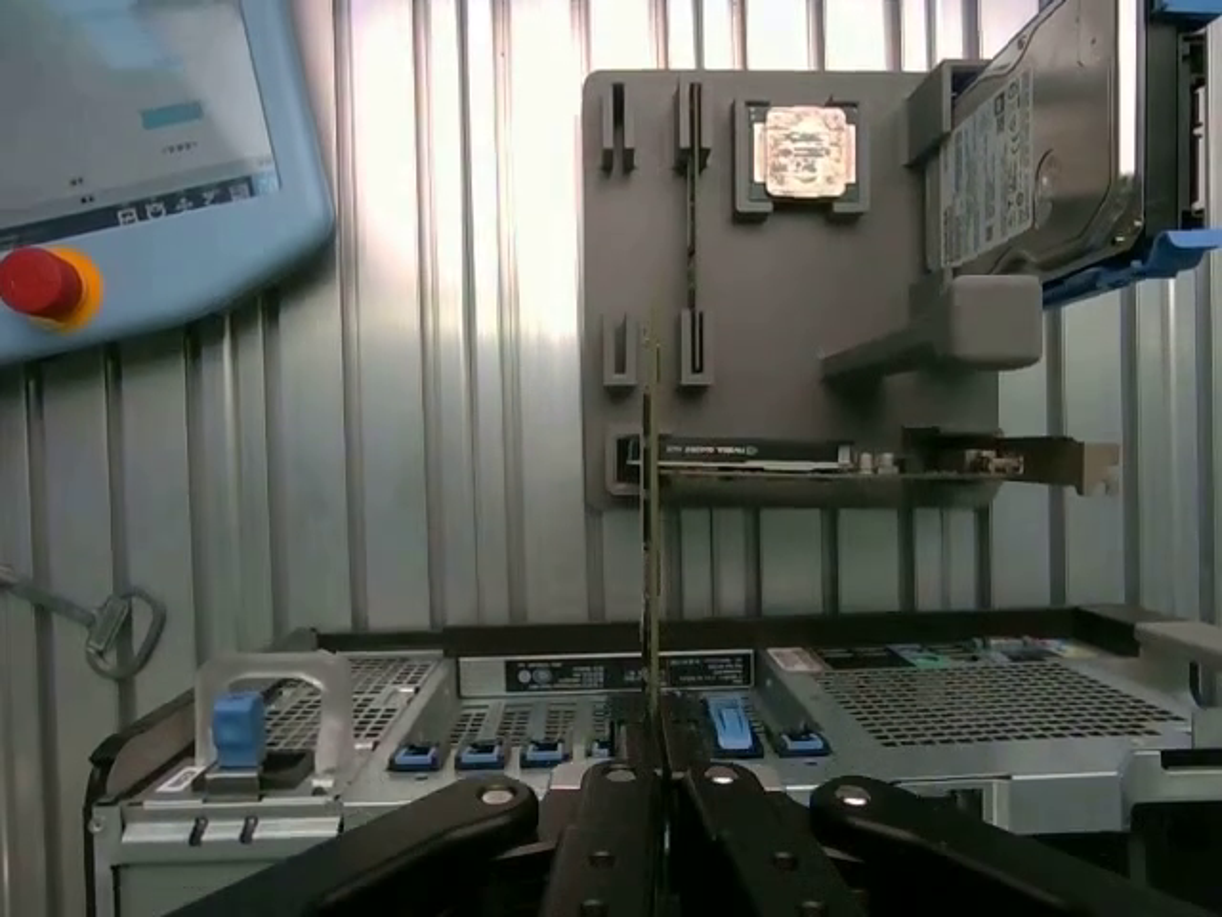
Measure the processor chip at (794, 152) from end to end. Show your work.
True size: about 4.7 cm
Edges: (757, 152), (854, 152)
Size in pixels = 854 - 757 = 97 px
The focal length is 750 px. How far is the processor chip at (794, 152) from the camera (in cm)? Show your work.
Distance from the camera = focal length * true size / size in pixels = 750 * 4.7 / 97 = 36.3 cm
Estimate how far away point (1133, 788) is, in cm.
22.7
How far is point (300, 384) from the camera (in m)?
0.373
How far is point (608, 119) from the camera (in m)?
0.358
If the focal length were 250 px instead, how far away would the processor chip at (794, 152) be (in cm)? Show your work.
Distance from the camera = focal length * true size / size in pixels = 250 * 4.7 / 97 = 12.1 cm
